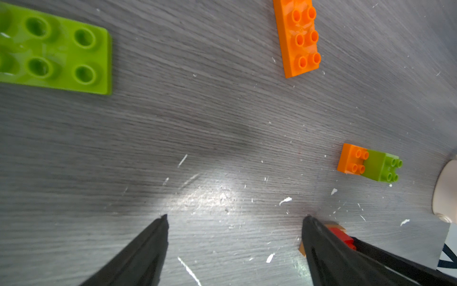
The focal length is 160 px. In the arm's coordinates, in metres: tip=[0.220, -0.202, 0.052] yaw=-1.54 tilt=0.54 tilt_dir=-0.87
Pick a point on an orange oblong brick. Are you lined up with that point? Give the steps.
Orange oblong brick: pixel (354, 154)
Going straight down, the gripper lands at: (212, 197)
Gap right in the image ≈ 0.163 m
Gap up in the image ≈ 0.019 m
Image right, in the arm's axes = (cos(yaw), sin(yaw)) = (cos(-1.54), sin(-1.54)) = (0.031, -1.000)
Image up, in the arm's axes = (-sin(yaw), cos(yaw)) = (1.000, 0.031)
Move = gap right × image right + gap up × image up = 0.163 × (0.031, -1.000) + 0.019 × (1.000, 0.031) = (0.024, -0.162) m
Goal = tip + move = (0.220, -0.202) + (0.024, -0.162) = (0.244, -0.364) m
Distance to move = √(0.024² + (-0.162)²) = 0.164 m
Lined up (within 0.02 m)? 0.164 ≥ 0.02, so no
